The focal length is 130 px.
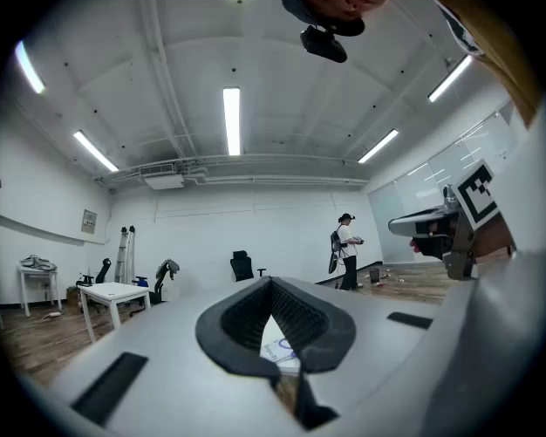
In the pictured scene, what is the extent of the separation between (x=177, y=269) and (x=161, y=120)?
8.950 feet

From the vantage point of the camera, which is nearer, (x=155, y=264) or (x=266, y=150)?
(x=155, y=264)

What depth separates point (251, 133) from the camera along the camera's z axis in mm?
2691

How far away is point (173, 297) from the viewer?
227.6 cm

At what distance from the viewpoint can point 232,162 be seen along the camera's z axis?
111.04 inches

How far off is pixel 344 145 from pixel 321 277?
3971mm

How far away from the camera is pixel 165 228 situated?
2.633m

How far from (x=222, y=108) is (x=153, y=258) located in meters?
3.543

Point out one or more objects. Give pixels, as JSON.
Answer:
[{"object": "pack", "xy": [280, 350]}, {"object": "person", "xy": [344, 251]}]

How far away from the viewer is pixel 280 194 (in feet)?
11.718

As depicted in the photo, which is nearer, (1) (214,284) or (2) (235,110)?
(2) (235,110)

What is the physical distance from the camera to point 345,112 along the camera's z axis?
7.834 feet

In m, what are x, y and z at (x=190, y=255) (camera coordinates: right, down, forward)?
(-1.860, 0.841, 2.645)

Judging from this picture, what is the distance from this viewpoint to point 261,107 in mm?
2095

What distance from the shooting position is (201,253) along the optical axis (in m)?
2.718

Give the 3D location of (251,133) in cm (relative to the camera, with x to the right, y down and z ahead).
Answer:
(-48.6, -196.0, 266.9)

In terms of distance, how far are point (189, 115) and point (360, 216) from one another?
5.311 m
